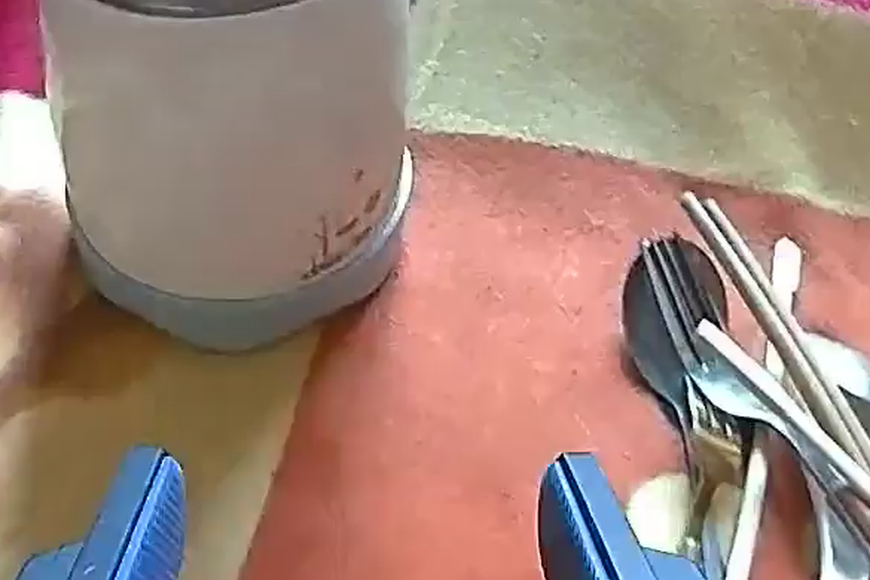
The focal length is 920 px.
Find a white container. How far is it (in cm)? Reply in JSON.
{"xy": [232, 21], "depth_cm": 18.7}
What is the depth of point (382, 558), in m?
0.226
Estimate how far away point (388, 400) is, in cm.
25.6
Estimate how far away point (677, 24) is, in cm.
31.5
